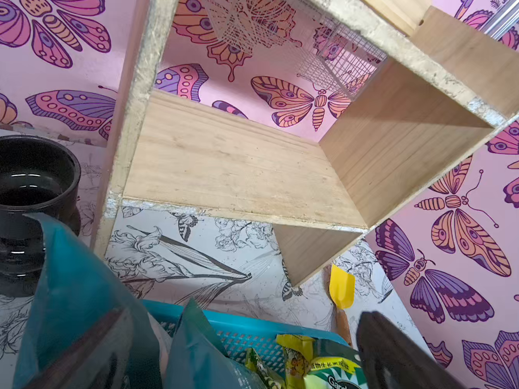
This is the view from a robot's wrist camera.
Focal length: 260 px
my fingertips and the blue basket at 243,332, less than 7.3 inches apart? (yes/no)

no

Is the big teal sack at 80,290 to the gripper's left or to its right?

left

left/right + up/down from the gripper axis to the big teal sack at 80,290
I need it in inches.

left: 3.4 inches / down: 0.9 inches

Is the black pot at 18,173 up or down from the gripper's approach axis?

down

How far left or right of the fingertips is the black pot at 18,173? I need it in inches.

left: 9.7 inches

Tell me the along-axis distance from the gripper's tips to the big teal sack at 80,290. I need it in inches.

1.4 inches

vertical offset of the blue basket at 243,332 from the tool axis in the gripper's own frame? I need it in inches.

down: 8.9 inches

